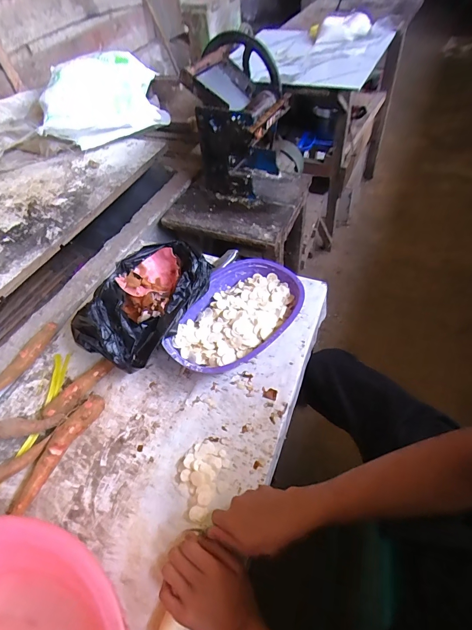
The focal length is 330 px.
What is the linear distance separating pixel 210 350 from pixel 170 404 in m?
0.126

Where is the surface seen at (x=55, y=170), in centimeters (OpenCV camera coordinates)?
(-65.4, -52.3, 120.8)

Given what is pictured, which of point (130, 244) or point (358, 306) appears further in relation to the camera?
point (358, 306)

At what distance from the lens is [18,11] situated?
1500 mm

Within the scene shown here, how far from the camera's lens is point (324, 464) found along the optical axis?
1079mm

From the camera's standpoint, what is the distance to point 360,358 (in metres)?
1.369

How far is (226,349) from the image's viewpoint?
2.085 feet

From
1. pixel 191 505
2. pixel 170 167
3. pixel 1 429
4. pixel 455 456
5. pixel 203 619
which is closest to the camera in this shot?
pixel 455 456

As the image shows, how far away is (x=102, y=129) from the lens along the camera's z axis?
1.221 meters

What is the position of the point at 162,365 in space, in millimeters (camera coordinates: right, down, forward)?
(-150, 104, 686)

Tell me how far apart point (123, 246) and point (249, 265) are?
0.396 metres

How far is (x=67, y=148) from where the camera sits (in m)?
1.235

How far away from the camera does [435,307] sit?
1.483m

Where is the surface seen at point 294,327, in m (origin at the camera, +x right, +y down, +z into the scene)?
(0.124, 0.027, 0.711)

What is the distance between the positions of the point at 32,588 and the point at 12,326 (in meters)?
1.394

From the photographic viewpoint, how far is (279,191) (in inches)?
39.96

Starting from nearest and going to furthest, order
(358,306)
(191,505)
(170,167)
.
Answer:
1. (191,505)
2. (170,167)
3. (358,306)

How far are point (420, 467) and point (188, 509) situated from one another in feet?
1.120

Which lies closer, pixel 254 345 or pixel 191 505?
pixel 191 505

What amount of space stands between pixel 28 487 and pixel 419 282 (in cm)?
163.8

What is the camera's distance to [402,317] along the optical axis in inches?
58.36

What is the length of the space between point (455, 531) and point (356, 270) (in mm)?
1298
